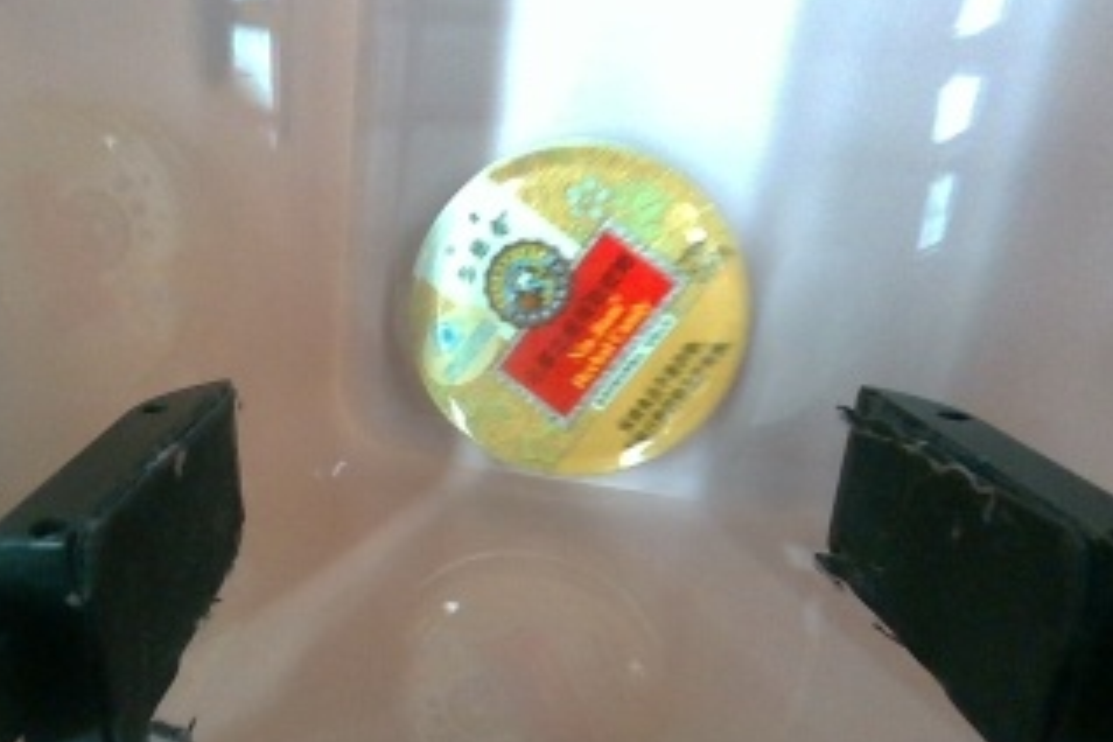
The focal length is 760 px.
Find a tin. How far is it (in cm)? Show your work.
Position in the image: (579, 330)
Opposite edges: (415, 296), (743, 322)
Span in the image = √((743 − 415)² + (322 − 296)²) = 329 px
Physical span ≈ 6.7 cm
Distance from the camera = focal length × physical span ÷ span in the image = 760 × 6.7 ÷ 329 = 15.5 cm
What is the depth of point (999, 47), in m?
0.152
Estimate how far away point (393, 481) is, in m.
0.204
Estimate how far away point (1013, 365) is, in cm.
16.8
